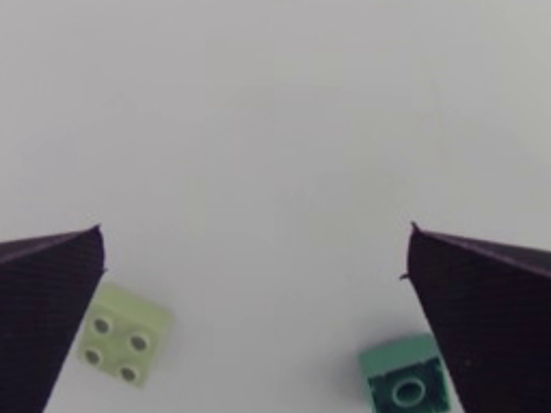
Measured from the camera, the farther of the point at 450,295 and the point at 269,277 is the point at 269,277.
The camera depth at the dark green brick at 405,385 is 18.9 cm.
The Euclidean distance from the dark green brick at 405,385 to the point at 208,100 measures 14.1 cm.
The estimated depth of the point at 359,388 from the camera is 20.7 cm.
The point at 491,148 sits 18.4 cm from the camera.
The point at 208,100 appears at a camera distance of 18.5 cm.
The 3D distance between the point at 85,14 and the point at 450,295 comes to 17.2 cm.
